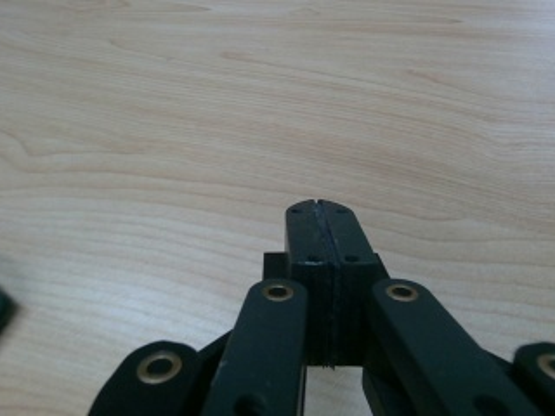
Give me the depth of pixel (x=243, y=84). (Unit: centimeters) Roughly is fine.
approximately 22 centimeters
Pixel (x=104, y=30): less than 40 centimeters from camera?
yes
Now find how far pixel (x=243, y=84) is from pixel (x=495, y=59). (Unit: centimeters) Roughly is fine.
approximately 14 centimeters
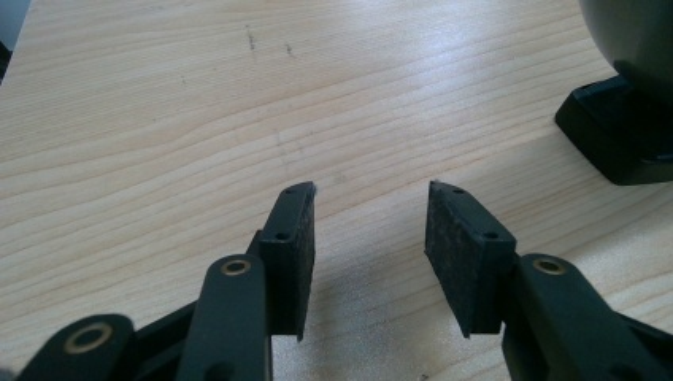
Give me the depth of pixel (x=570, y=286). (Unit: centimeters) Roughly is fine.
approximately 6 centimeters
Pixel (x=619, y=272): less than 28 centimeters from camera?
yes
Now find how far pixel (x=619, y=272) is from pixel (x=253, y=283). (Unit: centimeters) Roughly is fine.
approximately 13 centimeters
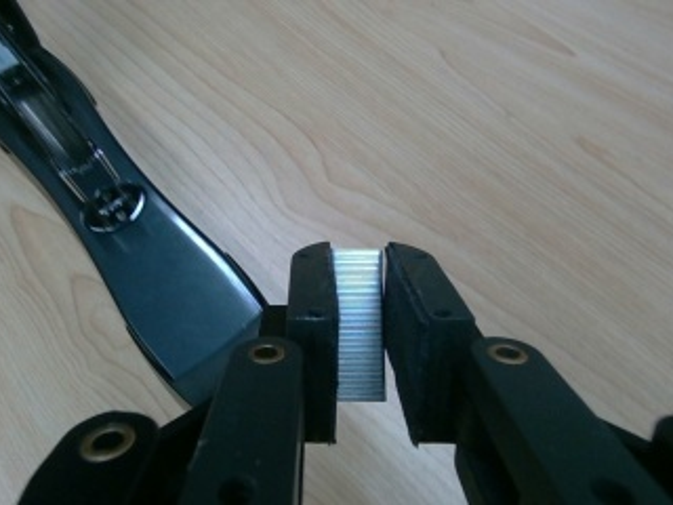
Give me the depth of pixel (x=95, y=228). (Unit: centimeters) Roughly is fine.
approximately 19 centimeters
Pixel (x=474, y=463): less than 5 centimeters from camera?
no
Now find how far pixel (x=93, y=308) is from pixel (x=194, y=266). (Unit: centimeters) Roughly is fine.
approximately 5 centimeters
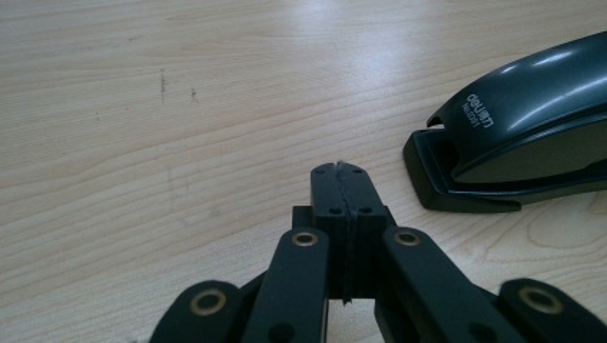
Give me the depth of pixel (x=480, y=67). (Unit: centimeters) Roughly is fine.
approximately 24 centimeters
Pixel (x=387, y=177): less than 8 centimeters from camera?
no
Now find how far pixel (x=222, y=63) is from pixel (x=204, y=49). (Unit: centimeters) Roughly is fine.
approximately 3 centimeters
